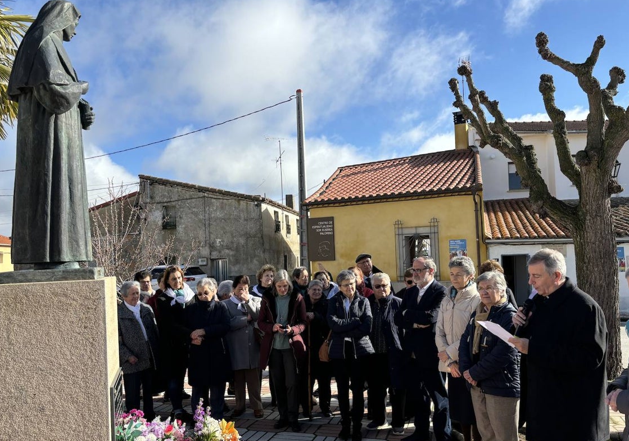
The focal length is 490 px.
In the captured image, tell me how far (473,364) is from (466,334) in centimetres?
23

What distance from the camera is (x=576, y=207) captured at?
21.6 ft

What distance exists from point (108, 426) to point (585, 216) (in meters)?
6.07

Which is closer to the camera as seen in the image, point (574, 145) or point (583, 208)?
point (583, 208)

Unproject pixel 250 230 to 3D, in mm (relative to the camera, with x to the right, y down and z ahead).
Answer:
(-3125, 515, 24064)

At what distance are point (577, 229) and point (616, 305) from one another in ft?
3.51

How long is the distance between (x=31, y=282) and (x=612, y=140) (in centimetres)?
658

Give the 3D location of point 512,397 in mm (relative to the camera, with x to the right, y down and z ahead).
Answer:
(1453, 1302, 3554)

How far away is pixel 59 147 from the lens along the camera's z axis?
2.96 m

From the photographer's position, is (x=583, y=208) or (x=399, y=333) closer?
(x=399, y=333)

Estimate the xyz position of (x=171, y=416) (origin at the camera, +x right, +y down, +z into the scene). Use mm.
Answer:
(-1720, 2361, 5877)

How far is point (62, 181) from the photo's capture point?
9.65ft

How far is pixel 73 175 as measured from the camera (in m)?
3.01

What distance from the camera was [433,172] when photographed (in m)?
17.5

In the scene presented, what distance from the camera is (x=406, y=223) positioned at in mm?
15632

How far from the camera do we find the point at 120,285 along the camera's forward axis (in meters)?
11.0

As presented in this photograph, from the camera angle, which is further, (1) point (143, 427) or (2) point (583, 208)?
(2) point (583, 208)

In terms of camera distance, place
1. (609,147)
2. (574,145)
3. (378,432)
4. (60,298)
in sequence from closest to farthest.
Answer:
(60,298) < (378,432) < (609,147) < (574,145)

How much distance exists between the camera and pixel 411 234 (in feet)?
51.1

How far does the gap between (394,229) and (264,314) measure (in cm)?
1073

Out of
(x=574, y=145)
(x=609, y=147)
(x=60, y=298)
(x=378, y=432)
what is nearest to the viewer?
(x=60, y=298)

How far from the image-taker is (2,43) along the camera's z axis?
616 centimetres

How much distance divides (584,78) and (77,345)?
269 inches
